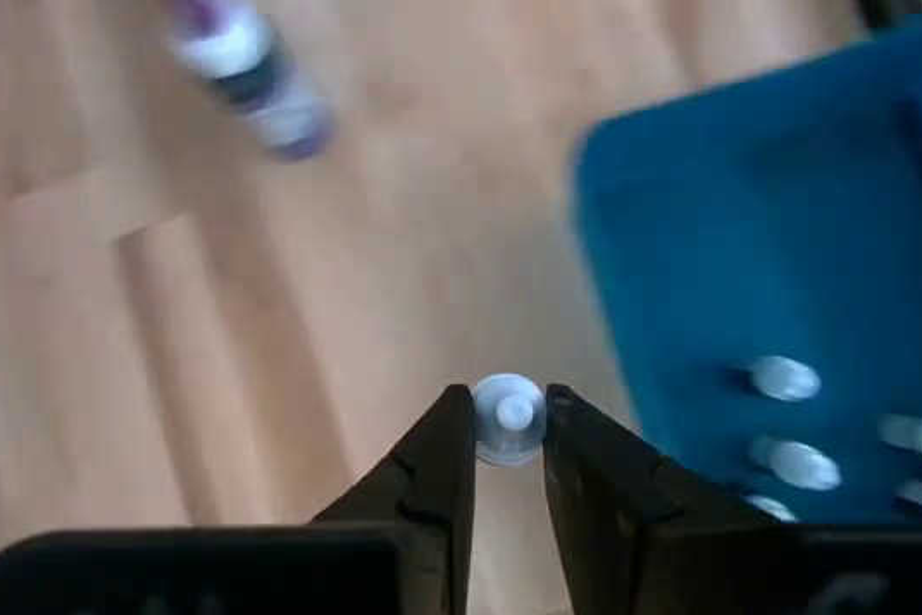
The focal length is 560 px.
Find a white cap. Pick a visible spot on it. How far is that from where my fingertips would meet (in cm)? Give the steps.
Where the fingertips would meet: at (512, 407), depth ≈ 10.9 cm
White cap: at (784, 379), depth ≈ 23.5 cm
Forward = object depth − fingertip depth = 23.5 − 10.9 = 12.6 cm
Right of the fingertips ≈ 12.8 cm
Down from the fingertips ≈ 1.0 cm
Total distance = √(forward² + right² + down²) = √(12.6² + 12.8² + 1.0²) = 18.0 cm
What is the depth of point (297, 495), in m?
0.28
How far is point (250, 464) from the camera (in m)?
0.28
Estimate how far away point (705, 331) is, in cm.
27.4
